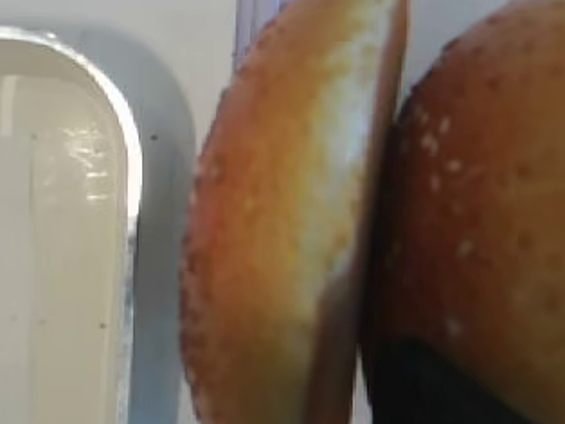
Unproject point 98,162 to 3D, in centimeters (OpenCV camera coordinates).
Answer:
(-4.5, -1.2, 21.2)

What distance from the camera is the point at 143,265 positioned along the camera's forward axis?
0.214 metres

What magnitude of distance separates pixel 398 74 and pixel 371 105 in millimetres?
19

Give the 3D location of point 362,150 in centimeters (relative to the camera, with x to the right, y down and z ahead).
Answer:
(1.0, -0.8, 11.3)

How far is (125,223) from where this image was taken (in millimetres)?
206

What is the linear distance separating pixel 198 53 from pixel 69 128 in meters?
0.037

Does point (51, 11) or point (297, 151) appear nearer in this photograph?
point (297, 151)

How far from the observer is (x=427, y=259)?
0.128m

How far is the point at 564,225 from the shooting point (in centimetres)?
11.4

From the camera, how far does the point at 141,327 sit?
21.7cm

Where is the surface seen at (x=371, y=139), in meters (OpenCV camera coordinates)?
(0.011, -0.009, 0.116)

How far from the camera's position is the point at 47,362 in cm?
22.0

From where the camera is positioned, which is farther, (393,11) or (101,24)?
(101,24)

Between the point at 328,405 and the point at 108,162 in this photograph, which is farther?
the point at 108,162

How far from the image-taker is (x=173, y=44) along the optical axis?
0.208m

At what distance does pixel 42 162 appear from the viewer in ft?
0.698

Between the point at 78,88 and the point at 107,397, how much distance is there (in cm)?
7.8

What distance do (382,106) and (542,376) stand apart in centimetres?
4.0

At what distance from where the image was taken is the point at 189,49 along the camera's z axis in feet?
0.684

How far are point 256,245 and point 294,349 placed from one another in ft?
0.046
